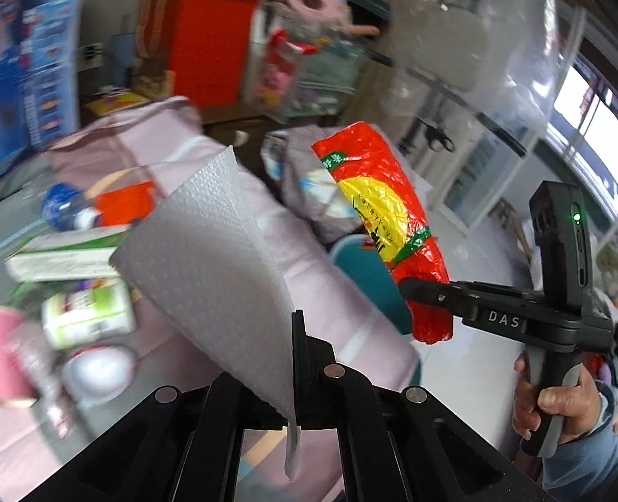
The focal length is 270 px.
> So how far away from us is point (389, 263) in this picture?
20.3 cm
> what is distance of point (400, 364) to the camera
28.8 cm
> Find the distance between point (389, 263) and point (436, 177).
150.1 cm
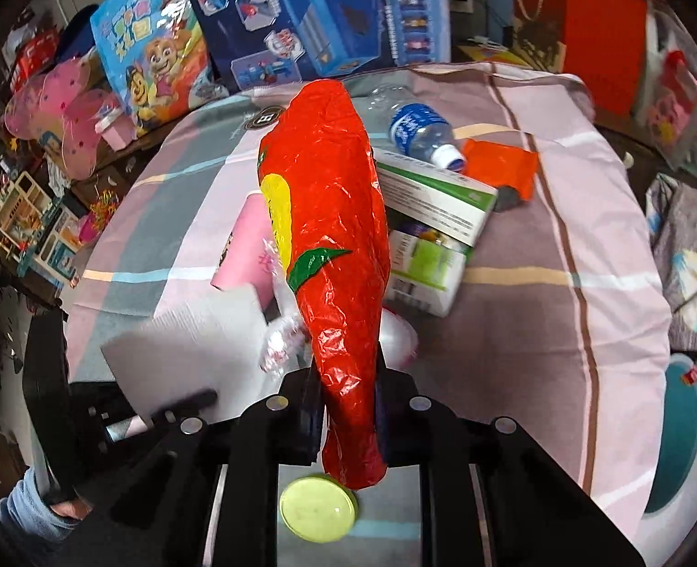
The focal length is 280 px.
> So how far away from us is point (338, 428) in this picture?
9.1 cm
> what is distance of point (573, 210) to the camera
22.3 cm
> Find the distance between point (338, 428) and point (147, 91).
81.0 cm
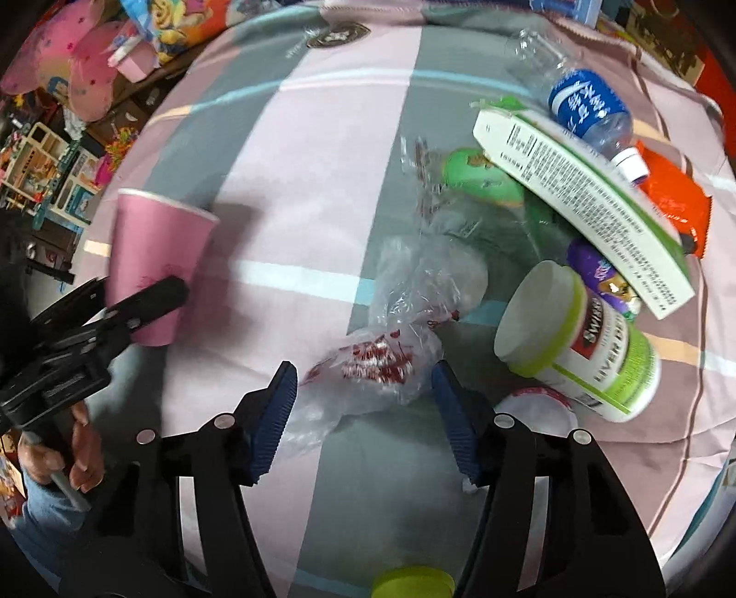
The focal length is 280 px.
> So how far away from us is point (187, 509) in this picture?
14.7 cm
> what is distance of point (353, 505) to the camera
13.3 cm
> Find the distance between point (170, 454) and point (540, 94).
33.6 cm
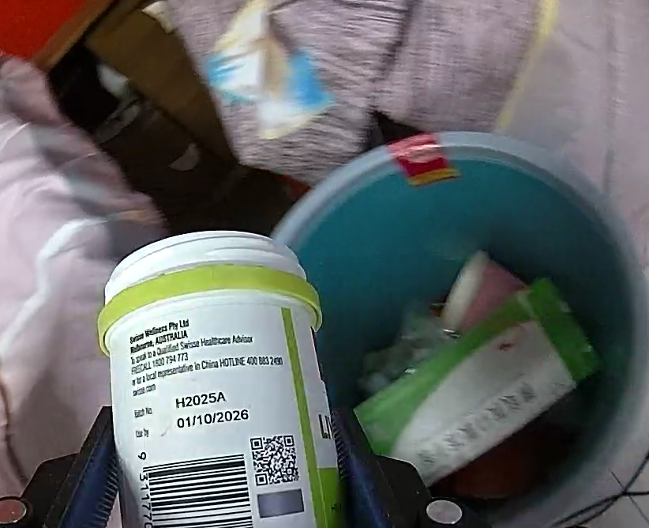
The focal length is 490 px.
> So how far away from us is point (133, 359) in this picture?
9.1 cm
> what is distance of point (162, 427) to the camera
8.3 cm
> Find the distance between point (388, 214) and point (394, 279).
6.5 cm
